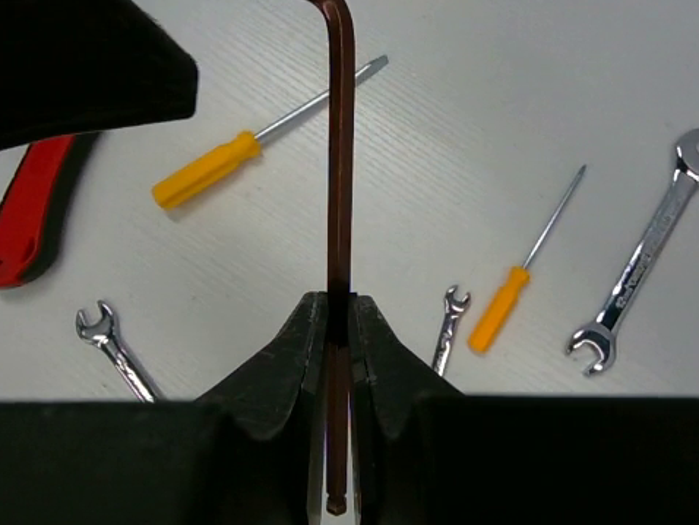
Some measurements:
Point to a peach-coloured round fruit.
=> I don't see a peach-coloured round fruit.
How far into the scene is the dark L-shaped hex key at (337,155), counting from the camera? (in cm) Reply in plain English.
=> Roughly 13.4 cm from the viewpoint.
